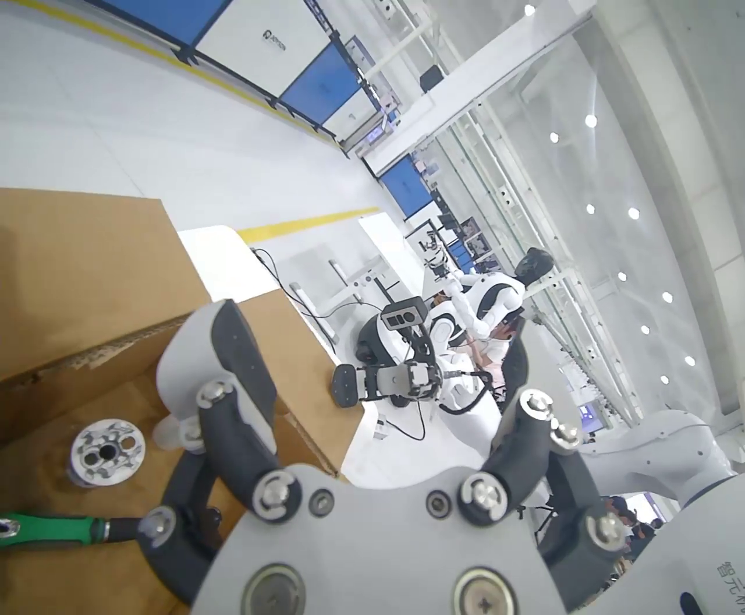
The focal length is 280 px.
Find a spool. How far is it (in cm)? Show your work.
Position in the image: (107, 451)
Edges: (102, 420), (109, 485)
Size in the image = sqrt((109 - 102)^2 + (485 - 420)^2) = 65 px
Physical size ≈ 5.7 cm
Depth = focal length * physical size / size in the image = 280 * 5.7 / 65 = 24.6 cm
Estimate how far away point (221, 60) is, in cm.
232.6
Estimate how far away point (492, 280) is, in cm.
183.0
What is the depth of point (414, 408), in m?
2.370
